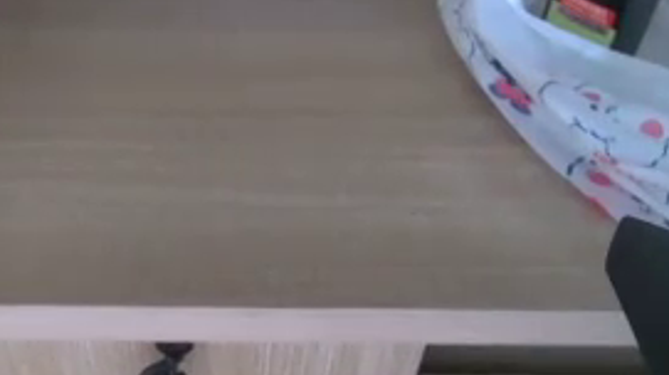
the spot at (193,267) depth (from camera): 43.7 centimetres
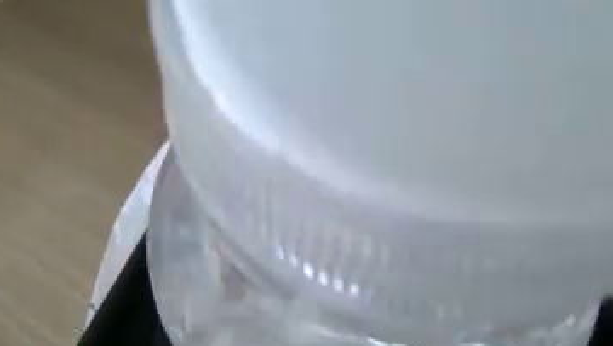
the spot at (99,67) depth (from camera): 56.6 centimetres
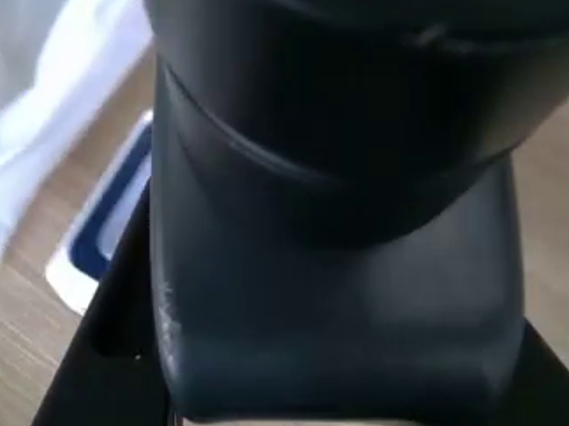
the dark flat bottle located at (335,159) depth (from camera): 4.9 centimetres
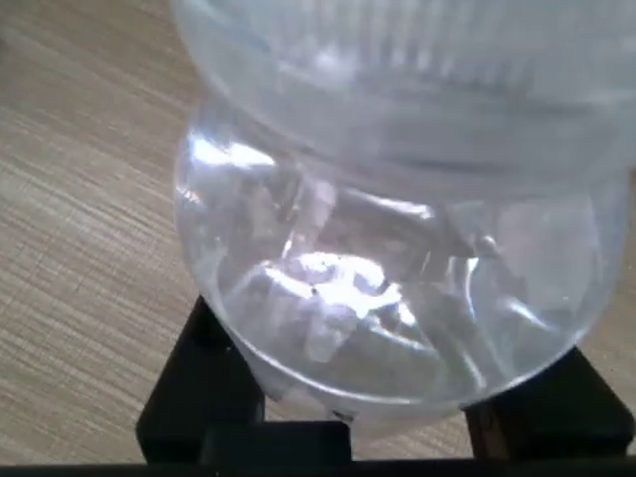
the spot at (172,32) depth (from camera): 25.1 centimetres
